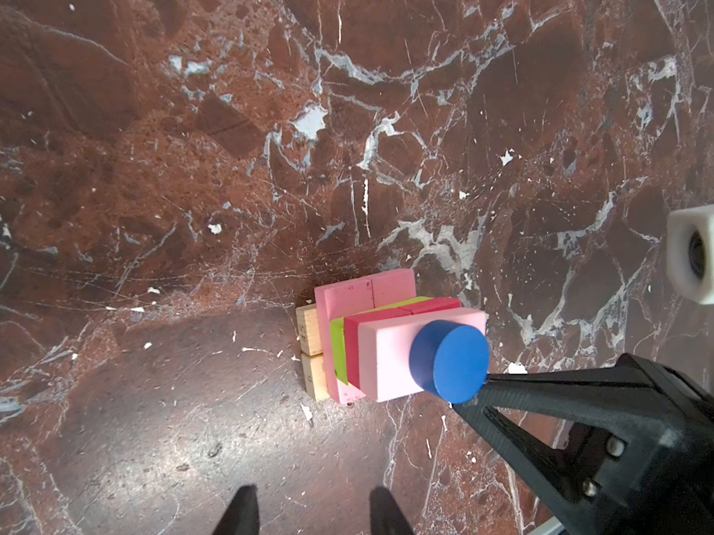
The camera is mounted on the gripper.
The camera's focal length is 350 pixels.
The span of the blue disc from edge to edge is 0.033 m.
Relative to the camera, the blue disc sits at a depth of 0.138 m.
